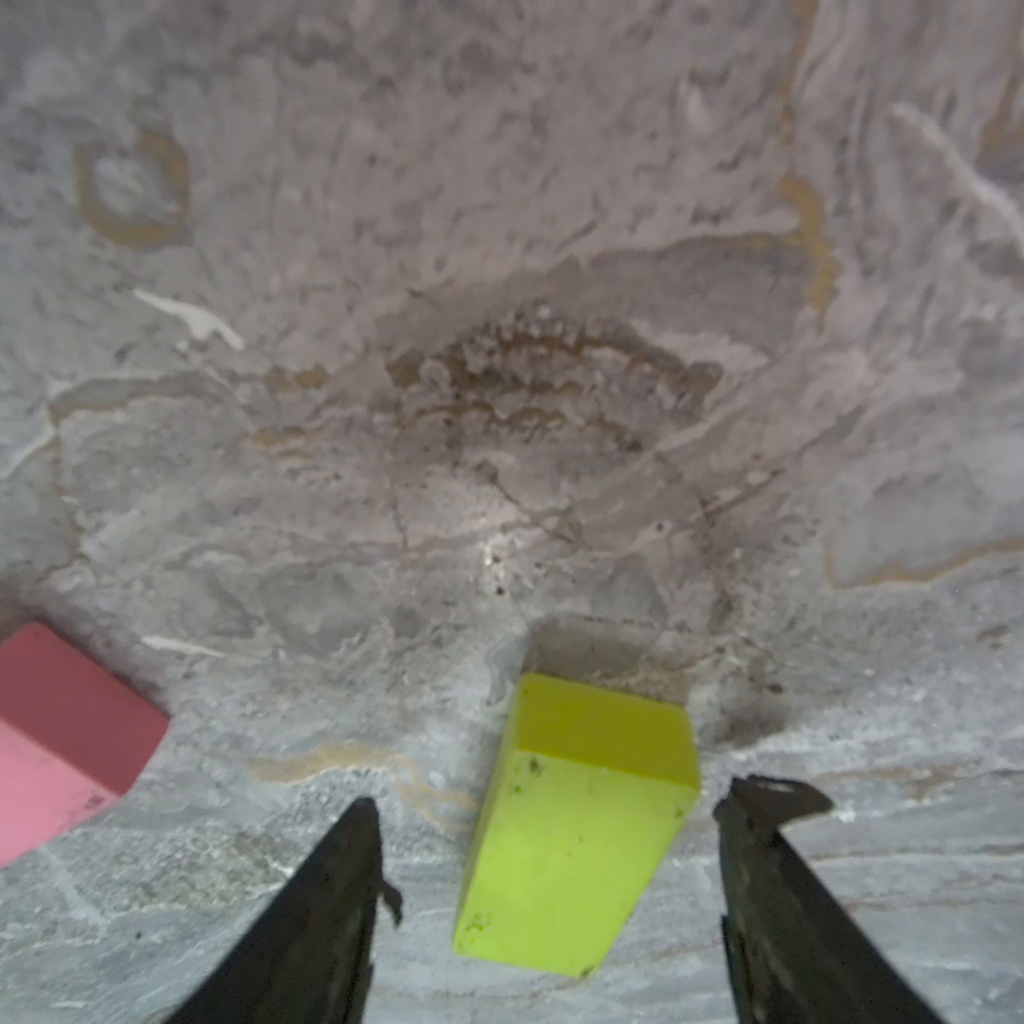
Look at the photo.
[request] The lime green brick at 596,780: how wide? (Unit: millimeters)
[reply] My estimate is 30 millimeters.
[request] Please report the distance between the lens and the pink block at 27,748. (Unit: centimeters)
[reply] The depth is 8.7 centimeters.
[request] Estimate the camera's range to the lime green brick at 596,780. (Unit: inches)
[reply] The depth is 3.3 inches.
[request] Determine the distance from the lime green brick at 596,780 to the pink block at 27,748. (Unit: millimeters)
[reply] Looks like 86 millimeters.
